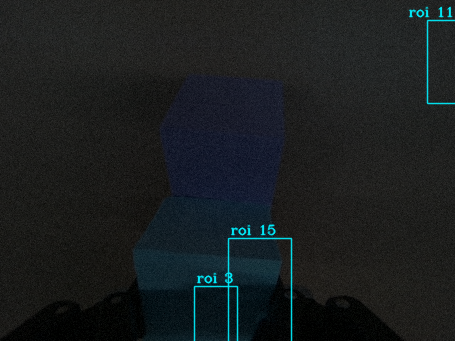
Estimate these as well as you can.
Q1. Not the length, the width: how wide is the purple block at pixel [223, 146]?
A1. 0.057 m

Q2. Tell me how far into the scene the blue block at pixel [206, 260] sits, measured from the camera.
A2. 0.109 m

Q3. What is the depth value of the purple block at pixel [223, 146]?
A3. 0.127 m

